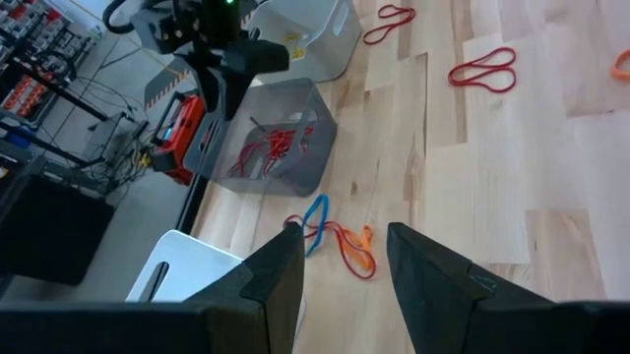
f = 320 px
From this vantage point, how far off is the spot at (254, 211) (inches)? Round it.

18 inches

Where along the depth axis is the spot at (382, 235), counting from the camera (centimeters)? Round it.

34 centimeters

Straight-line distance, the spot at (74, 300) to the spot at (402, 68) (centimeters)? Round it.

270 centimeters

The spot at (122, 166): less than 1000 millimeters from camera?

no

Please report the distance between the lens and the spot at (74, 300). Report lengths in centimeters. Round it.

218 centimeters

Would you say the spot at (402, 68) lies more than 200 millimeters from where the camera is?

yes

